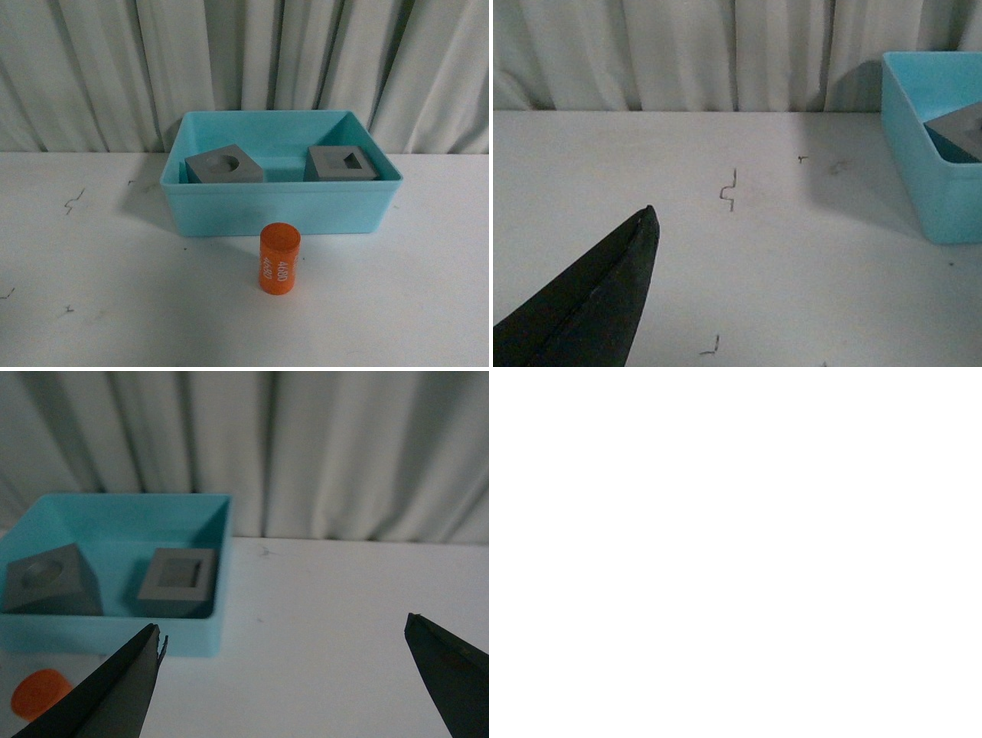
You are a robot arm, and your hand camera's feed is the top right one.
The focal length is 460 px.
**Question:** how much distance between gripper fingers and the box @ (975, 200)
In mm, please. Roughly is fine.
**Answer:** 341

